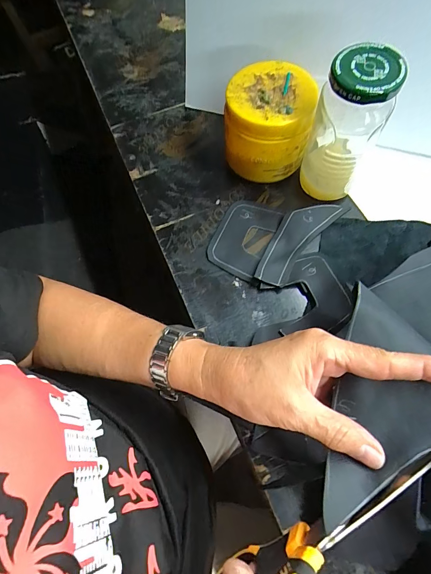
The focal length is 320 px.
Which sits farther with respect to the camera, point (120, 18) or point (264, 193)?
point (120, 18)

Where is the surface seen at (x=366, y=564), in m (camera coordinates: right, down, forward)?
(0.116, 0.213, 0.247)

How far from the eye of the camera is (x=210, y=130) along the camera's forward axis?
420mm

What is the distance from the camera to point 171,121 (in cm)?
43.3

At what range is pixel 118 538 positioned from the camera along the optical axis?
0.698 feet

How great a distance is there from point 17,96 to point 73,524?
3.350 feet

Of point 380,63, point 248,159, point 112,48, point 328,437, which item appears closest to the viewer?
point 328,437

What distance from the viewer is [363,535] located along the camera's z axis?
0.24 meters

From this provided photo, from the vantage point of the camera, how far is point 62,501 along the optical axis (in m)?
0.17

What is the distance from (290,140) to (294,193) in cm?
6.9

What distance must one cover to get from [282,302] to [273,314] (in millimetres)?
16

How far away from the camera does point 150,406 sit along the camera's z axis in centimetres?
36.5

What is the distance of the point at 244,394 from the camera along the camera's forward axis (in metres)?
0.21

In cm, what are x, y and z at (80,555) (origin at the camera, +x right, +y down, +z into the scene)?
(-7.3, 14.6, 17.4)

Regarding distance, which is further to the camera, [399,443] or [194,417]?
[194,417]

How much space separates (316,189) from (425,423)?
24.4 cm

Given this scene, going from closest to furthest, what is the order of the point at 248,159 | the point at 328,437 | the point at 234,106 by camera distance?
1. the point at 328,437
2. the point at 234,106
3. the point at 248,159

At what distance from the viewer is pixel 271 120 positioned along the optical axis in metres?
0.30

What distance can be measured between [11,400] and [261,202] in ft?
1.00

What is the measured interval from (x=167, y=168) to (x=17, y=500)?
358 mm

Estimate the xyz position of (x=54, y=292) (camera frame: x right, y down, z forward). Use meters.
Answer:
(-0.148, 0.005, 0.296)

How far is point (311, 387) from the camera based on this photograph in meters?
0.21
